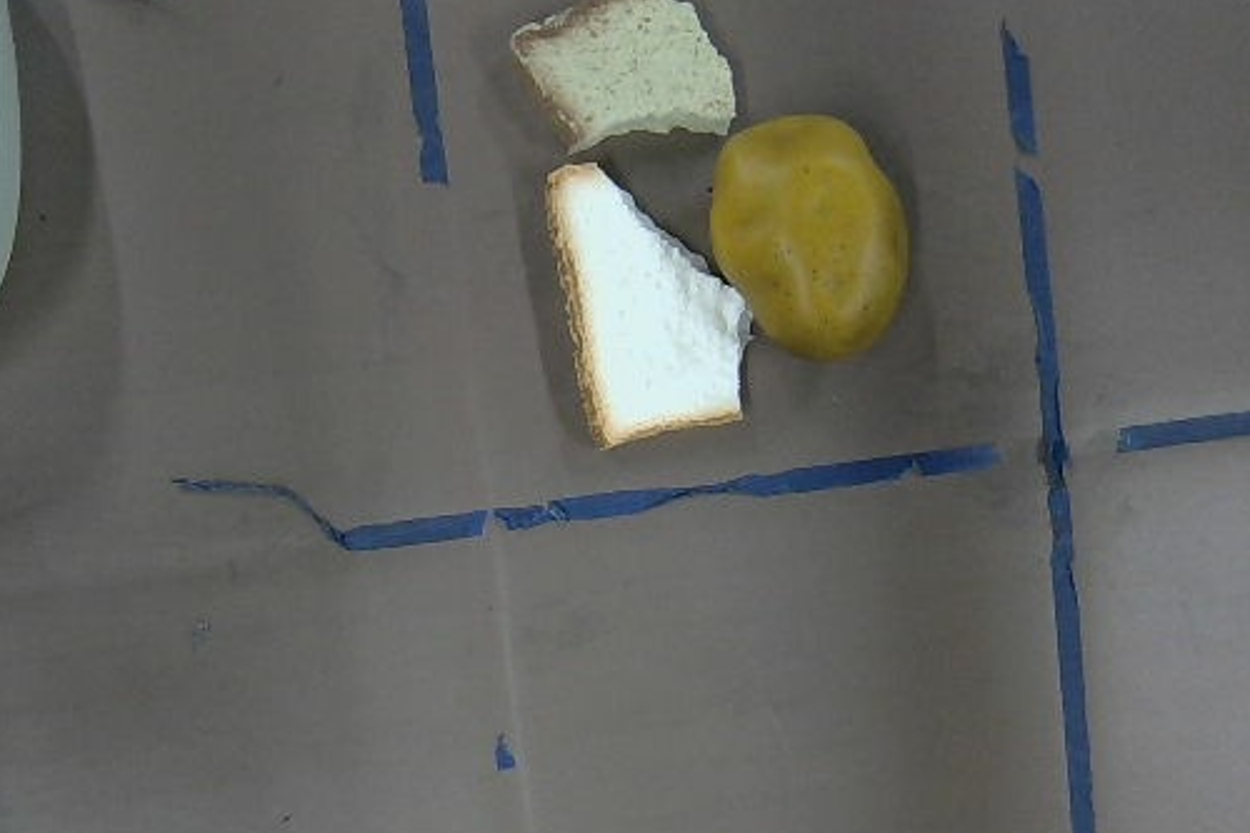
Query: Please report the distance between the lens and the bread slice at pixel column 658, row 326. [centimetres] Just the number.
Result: 45.0
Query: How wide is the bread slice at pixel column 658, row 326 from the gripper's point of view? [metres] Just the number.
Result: 0.060
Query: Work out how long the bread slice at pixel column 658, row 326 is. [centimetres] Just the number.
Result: 8.7
